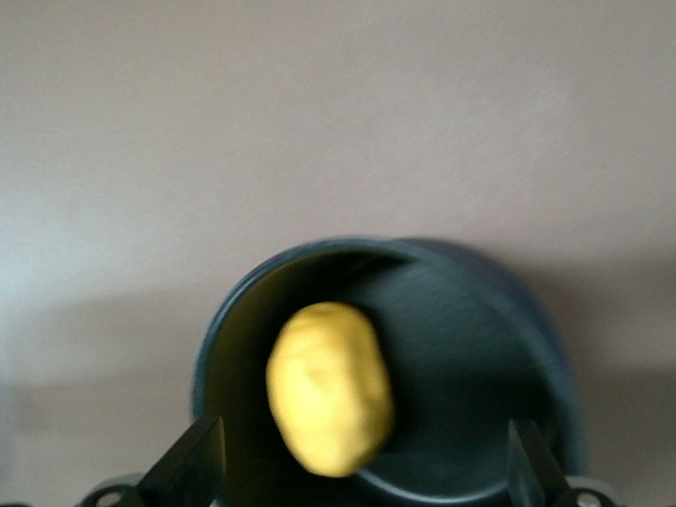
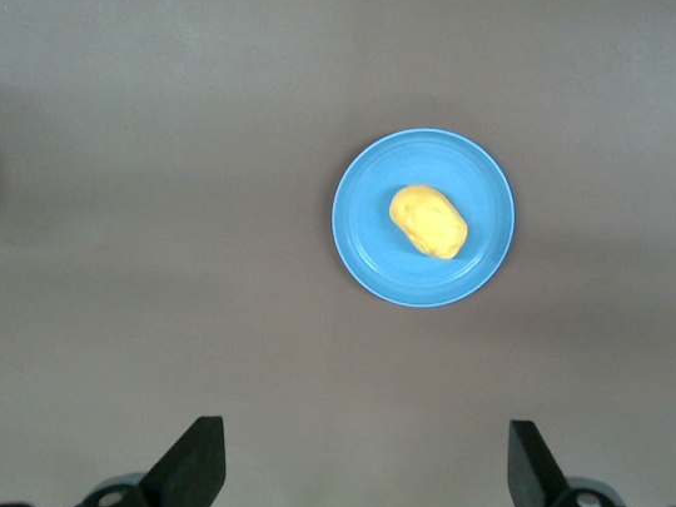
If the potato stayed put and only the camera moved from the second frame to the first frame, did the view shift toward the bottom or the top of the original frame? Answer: the top
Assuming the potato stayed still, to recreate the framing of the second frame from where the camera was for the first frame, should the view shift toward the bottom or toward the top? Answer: toward the bottom
